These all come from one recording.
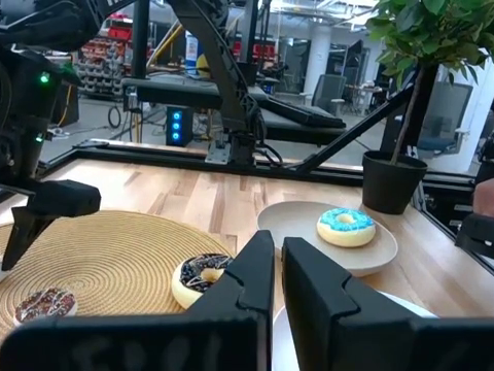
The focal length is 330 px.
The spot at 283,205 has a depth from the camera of 0.595 m.
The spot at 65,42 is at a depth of 0.317 m.
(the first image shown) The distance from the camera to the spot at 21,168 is 0.312 m.
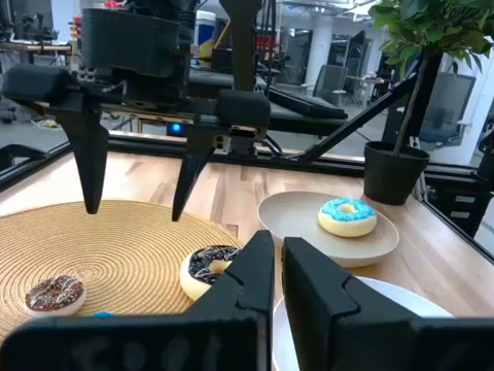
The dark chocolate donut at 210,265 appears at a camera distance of 0.345 m.
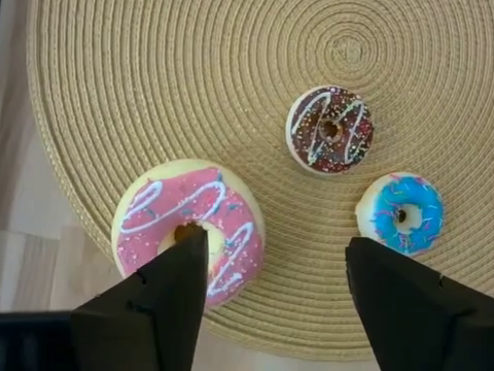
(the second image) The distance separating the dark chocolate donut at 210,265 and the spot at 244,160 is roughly 0.522 m.
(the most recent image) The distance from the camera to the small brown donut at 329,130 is 0.181 m.
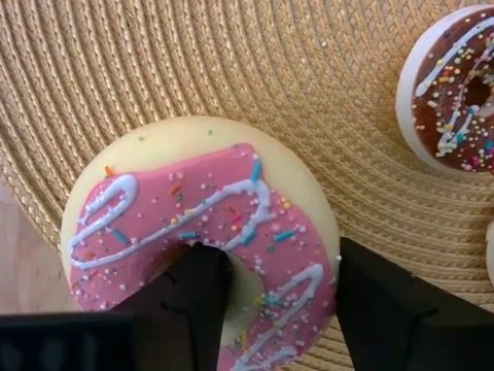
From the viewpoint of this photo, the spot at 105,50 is 0.108 m away.
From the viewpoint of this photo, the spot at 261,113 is 0.111 m away.
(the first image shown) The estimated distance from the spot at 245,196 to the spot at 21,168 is 0.452 m.
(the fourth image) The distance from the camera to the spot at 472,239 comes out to 0.120 m.
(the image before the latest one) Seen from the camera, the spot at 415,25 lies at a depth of 0.194 m.
